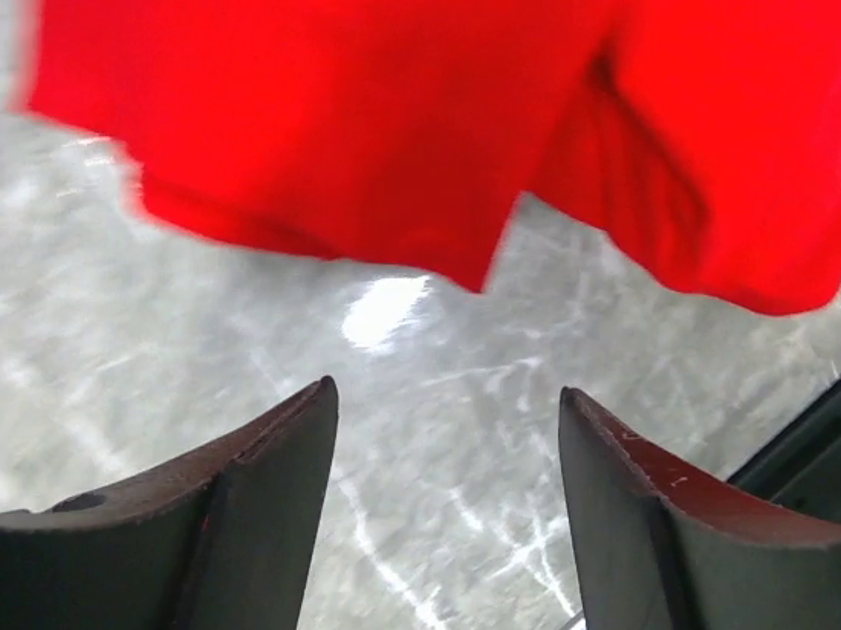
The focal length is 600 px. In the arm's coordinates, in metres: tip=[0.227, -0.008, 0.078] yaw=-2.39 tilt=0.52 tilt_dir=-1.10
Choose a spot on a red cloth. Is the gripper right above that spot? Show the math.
Red cloth: at (358, 109)
Spot straight below the gripper: (424, 303)
Gap right in the image ≈ -0.019 m
Gap up in the image ≈ 0.067 m
Image right, in the arm's axes = (cos(yaw), sin(yaw)) = (cos(-2.39), sin(-2.39)) = (-0.731, -0.683)
Image up, in the arm's axes = (-sin(yaw), cos(yaw)) = (0.683, -0.731)
Move = gap right * image right + gap up * image up = -0.019 * (-0.731, -0.683) + 0.067 * (0.683, -0.731) = (0.060, -0.036) m
Goal = tip + move = (0.227, -0.008) + (0.060, -0.036) = (0.287, -0.044) m
Length of the move = sqrt(0.060^2 + (-0.036)^2) = 0.070 m
Lined up (within 0.02 m)? 0.070 >= 0.02, so no
